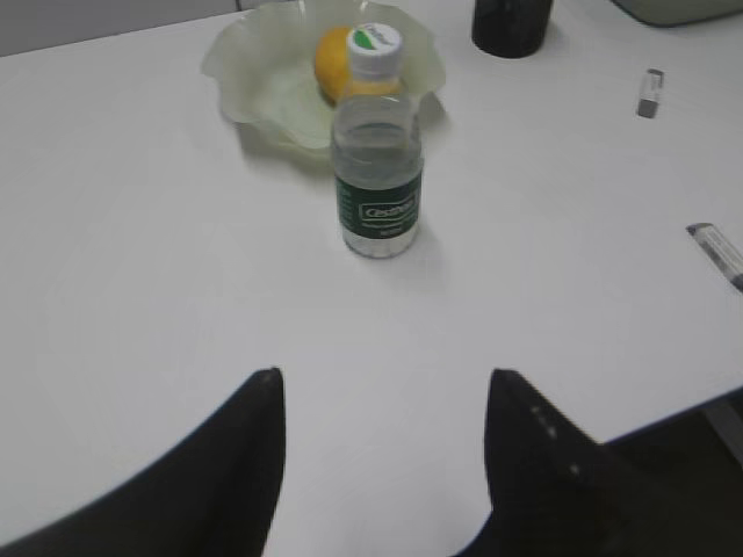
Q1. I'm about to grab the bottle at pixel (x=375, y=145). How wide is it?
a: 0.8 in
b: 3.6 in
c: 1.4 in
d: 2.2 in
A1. d: 2.2 in

